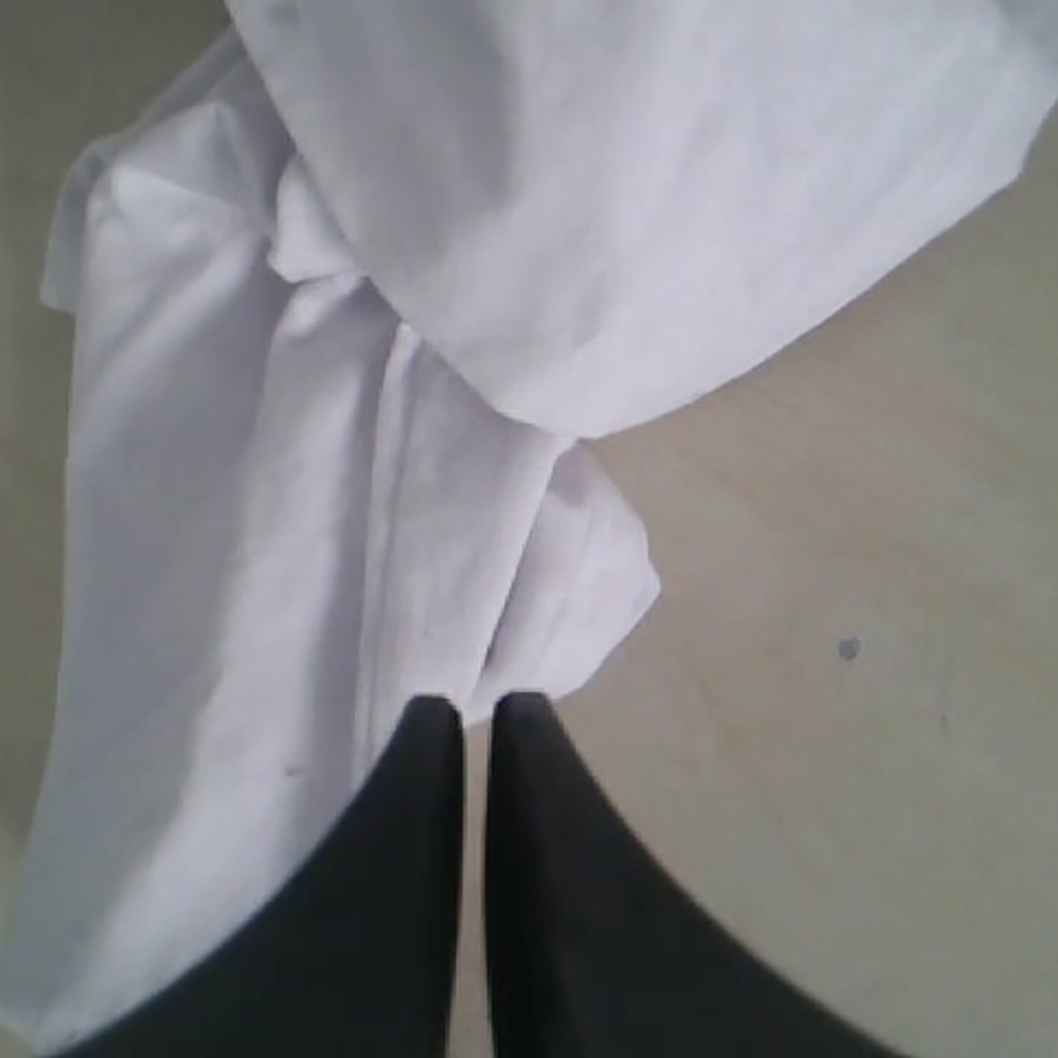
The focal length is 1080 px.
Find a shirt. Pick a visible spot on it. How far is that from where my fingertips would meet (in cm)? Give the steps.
Where the fingertips would meet: at (479, 772), depth ≈ 12.0 cm
Shirt: at (664, 199), depth ≈ 18.0 cm
Ahead = object depth - fingertip depth = 18.0 - 12.0 = 6.0 cm
Right of the fingertips ≈ 3.0 cm
Down from the fingertips ≈ -7.9 cm
Total distance = √(ahead² + right² + down²) = √(6.0² + 3.0² + (-7.9)²) = 10.4 cm
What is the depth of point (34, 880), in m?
0.262
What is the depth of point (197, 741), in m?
0.233
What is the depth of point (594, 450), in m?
0.255
